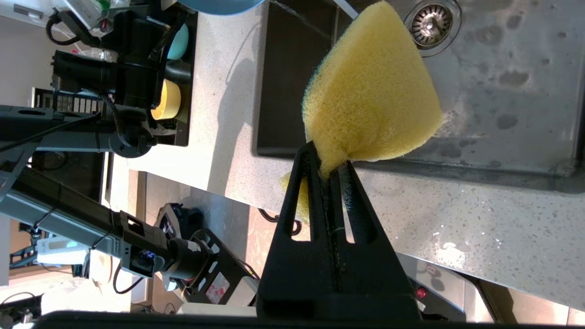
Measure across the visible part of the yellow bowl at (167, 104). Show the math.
Real span: about 11.1 cm
Edges: (161, 119), (176, 84)
Apparent span = sqrt((176 - 161)^2 + (119 - 84)^2) = 38 px
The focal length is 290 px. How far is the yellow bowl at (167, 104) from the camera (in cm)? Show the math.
Distance = focal length * real span / apparent span = 290 * 11.1 / 38 = 84.7 cm
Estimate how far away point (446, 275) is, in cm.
85.3
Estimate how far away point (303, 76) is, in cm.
66.0
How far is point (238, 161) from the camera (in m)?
0.656
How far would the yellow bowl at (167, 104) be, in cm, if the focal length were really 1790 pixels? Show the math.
Distance = focal length * real span / apparent span = 1790 * 11.1 / 38 = 522.9 cm
